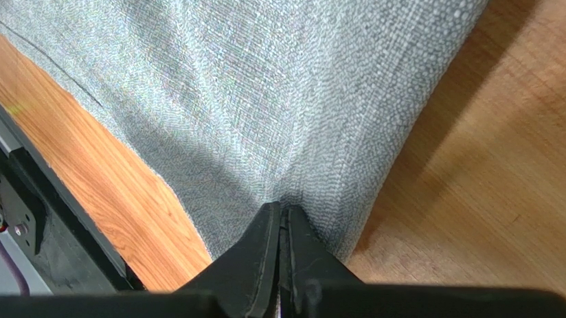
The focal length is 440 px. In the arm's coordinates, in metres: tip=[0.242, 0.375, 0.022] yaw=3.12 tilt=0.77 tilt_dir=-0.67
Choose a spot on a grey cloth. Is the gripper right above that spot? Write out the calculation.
Grey cloth: pixel (249, 38)
Spot straight below the gripper: (290, 205)
Gap right in the image ≈ -0.012 m
Gap up in the image ≈ 0.056 m
Image right, in the arm's axes = (cos(yaw), sin(yaw)) = (cos(3.12), sin(3.12)) = (-1.000, 0.022)
Image up, in the arm's axes = (-sin(yaw), cos(yaw)) = (-0.022, -1.000)
Move = gap right × image right + gap up × image up = -0.012 × (-1.000, 0.022) + 0.056 × (-0.022, -1.000) = (0.011, -0.056) m
New position = tip + move = (0.242, 0.375) + (0.011, -0.056) = (0.253, 0.319) m
Length of the move = √(0.011² + (-0.056)²) = 0.057 m
Lined up (within 0.02 m)? 0.057 ≥ 0.02, so no
